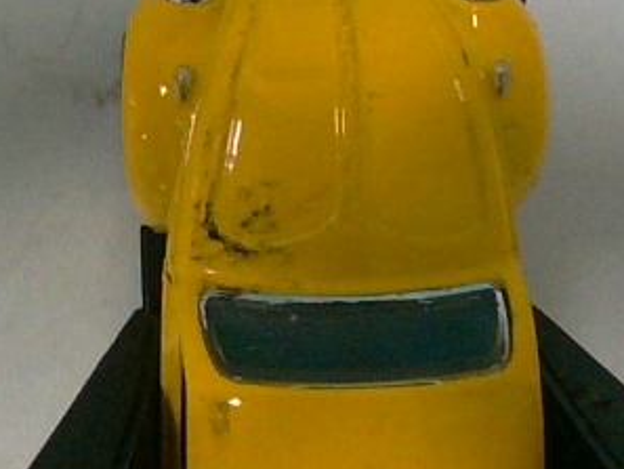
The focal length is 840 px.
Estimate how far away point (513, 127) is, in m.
0.089
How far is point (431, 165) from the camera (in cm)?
8.2
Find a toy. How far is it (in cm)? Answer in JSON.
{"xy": [335, 116], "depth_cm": 8.1}
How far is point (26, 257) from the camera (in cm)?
11.0
